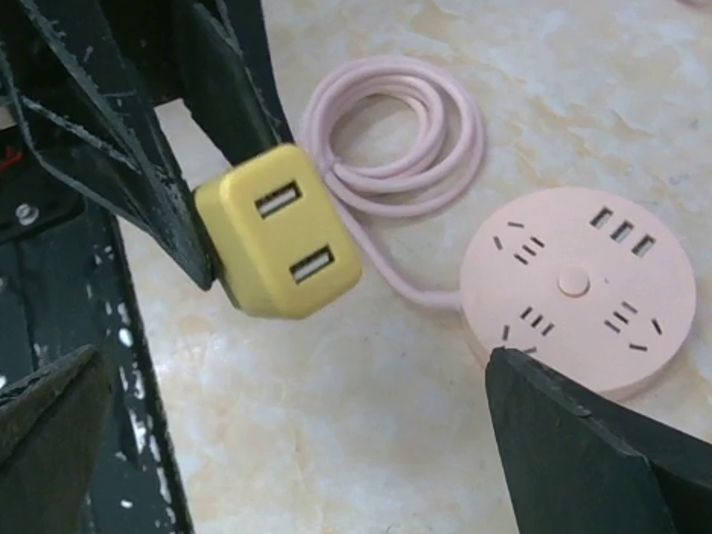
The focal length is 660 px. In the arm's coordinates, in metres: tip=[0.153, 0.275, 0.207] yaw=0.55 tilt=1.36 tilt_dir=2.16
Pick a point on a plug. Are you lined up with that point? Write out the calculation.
Plug: at (280, 239)
Where the gripper would land, going straight down: (386, 499)
Offset right in the image ≈ -0.005 m
Offset up in the image ≈ 0.029 m
Image right, in the arm's axes = (cos(yaw), sin(yaw)) = (cos(0.55), sin(0.55)) = (0.853, 0.523)
Image up, in the arm's axes = (-sin(yaw), cos(yaw)) = (-0.523, 0.853)
Move = offset right × image right + offset up × image up = -0.005 × (0.853, 0.523) + 0.029 × (-0.523, 0.853) = (-0.019, 0.022) m
New position = tip + move = (0.153, 0.275) + (-0.019, 0.022) = (0.134, 0.297) m
Length of the move = √((-0.019)² + 0.022²) = 0.029 m
Lined up (within 0.02 m)? 0.029 ≥ 0.02, so no
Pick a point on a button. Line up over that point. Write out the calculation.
Button: at (572, 282)
Where the gripper would land, going straight down: (386, 499)
Offset right in the image ≈ 0.098 m
Offset up in the image ≈ 0.091 m
Image right, in the arm's axes = (cos(yaw), sin(yaw)) = (cos(0.55), sin(0.55)) = (0.853, 0.523)
Image up, in the arm's axes = (-sin(yaw), cos(yaw)) = (-0.523, 0.853)
Move = offset right × image right + offset up × image up = 0.098 × (0.853, 0.523) + 0.091 × (-0.523, 0.853) = (0.036, 0.129) m
New position = tip + move = (0.153, 0.275) + (0.036, 0.129) = (0.189, 0.404) m
Length of the move = √(0.036² + 0.129²) = 0.134 m
Lined up to begin with (within 0.02 m)? 0.134 ≥ 0.02, so no
